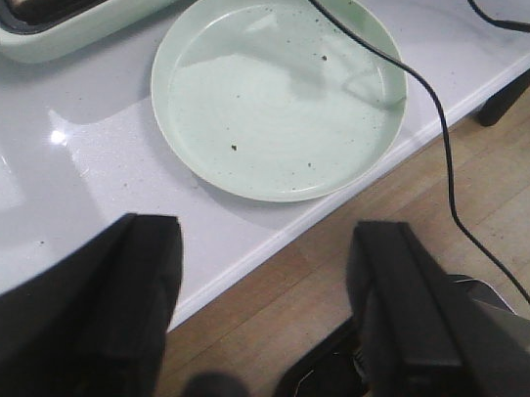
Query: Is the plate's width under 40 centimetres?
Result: yes
